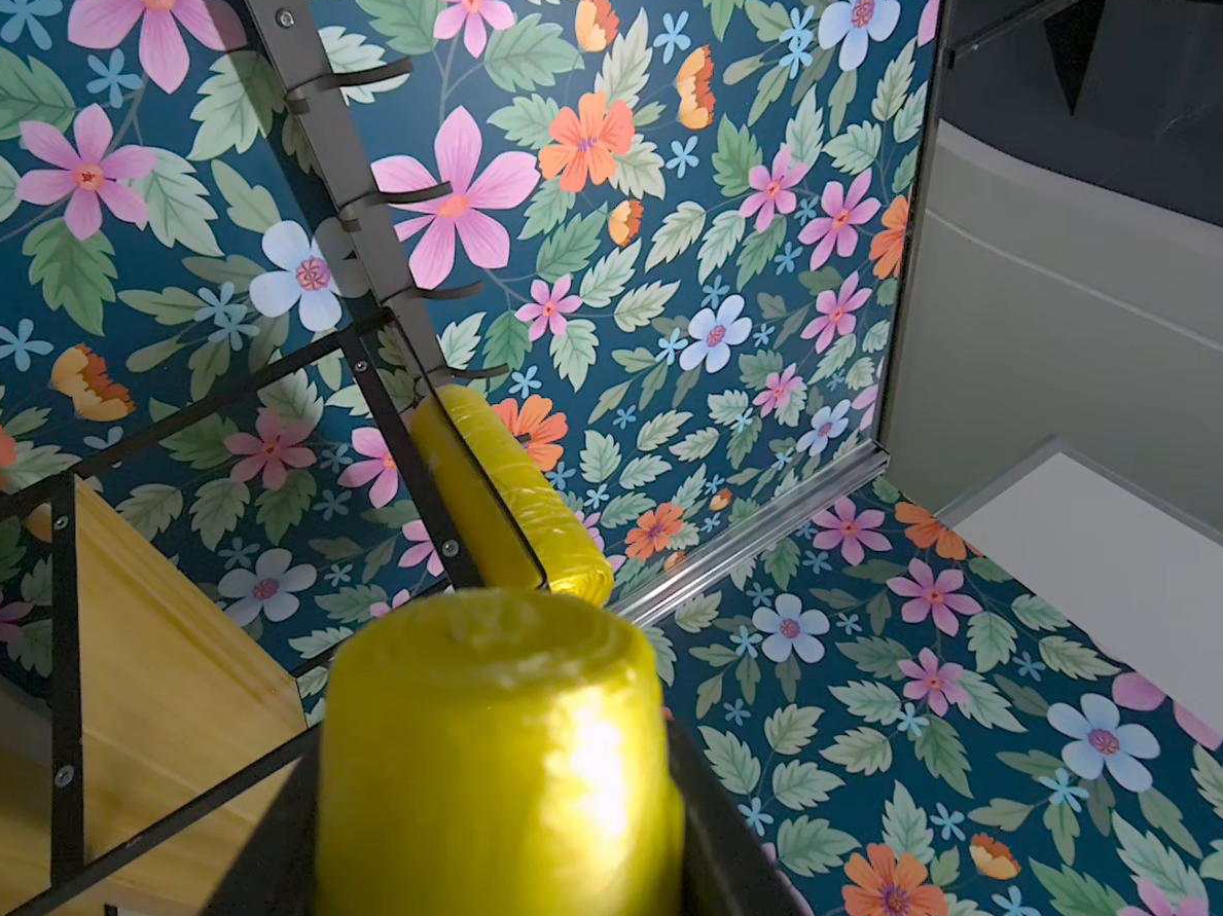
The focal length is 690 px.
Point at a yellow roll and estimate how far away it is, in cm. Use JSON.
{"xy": [499, 805], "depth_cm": 6.6}
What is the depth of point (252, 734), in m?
0.455
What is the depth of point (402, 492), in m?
0.662
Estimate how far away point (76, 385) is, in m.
0.476
